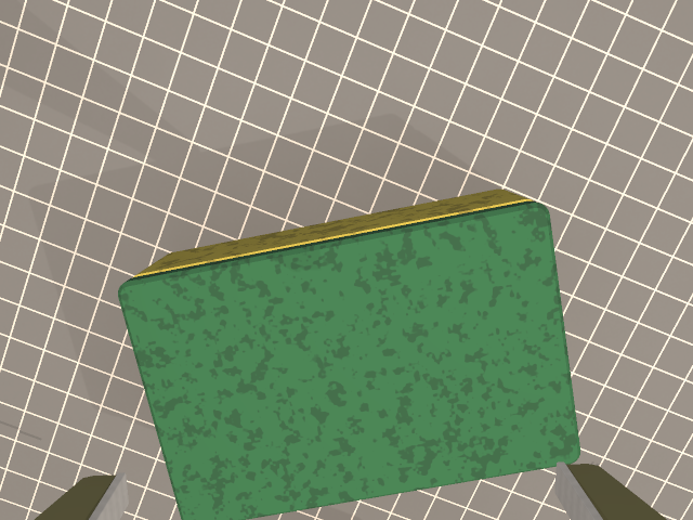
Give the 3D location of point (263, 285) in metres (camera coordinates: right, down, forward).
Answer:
(-0.019, 0.006, 0.137)

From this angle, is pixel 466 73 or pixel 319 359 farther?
pixel 466 73

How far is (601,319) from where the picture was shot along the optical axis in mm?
176

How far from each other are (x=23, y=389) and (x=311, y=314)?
4.05 inches

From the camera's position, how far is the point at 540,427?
14.3 centimetres

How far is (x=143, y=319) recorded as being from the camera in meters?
0.139

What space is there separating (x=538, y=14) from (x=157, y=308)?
0.122 metres

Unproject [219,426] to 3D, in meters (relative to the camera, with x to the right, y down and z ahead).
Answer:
(-0.030, 0.039, 0.144)

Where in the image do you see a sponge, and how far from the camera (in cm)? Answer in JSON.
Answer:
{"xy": [356, 358], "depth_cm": 14.0}

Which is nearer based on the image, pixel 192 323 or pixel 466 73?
pixel 192 323

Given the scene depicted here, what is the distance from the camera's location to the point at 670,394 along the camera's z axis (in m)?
0.180

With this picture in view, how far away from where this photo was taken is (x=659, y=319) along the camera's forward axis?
0.175m

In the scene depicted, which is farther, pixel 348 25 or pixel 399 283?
pixel 348 25

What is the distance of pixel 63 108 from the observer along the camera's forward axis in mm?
165

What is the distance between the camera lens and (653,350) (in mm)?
177

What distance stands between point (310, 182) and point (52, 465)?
0.389 ft

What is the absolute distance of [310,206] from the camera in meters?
0.170

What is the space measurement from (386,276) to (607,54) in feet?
0.287
